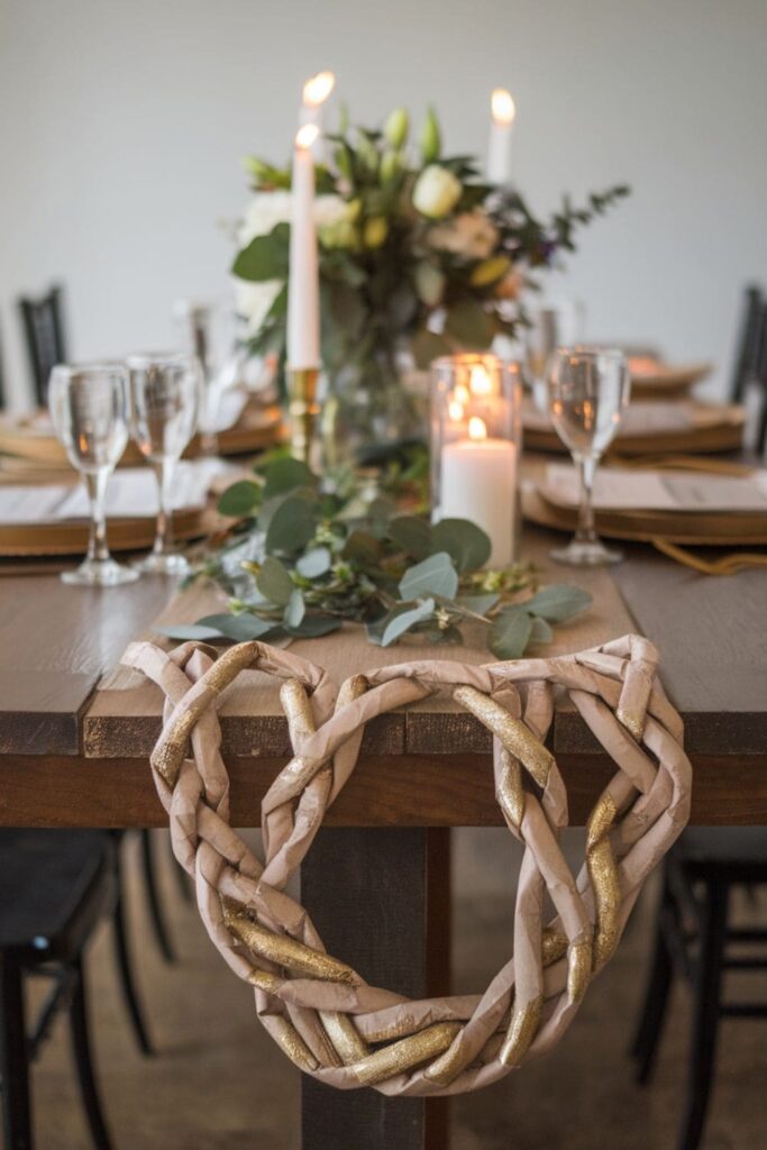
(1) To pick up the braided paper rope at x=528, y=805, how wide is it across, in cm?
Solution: Somewhere near 34.7cm.
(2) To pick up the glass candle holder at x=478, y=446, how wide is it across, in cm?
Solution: Somewhere near 8.3cm.
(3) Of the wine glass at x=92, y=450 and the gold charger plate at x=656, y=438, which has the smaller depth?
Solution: Looks like the wine glass.
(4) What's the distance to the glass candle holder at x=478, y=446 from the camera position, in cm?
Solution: I'd estimate 189.9cm.
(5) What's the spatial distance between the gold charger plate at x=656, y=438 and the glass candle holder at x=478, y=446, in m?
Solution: Best guess: 0.669m.
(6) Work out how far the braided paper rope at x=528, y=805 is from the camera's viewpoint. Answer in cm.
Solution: About 142.0cm from the camera.
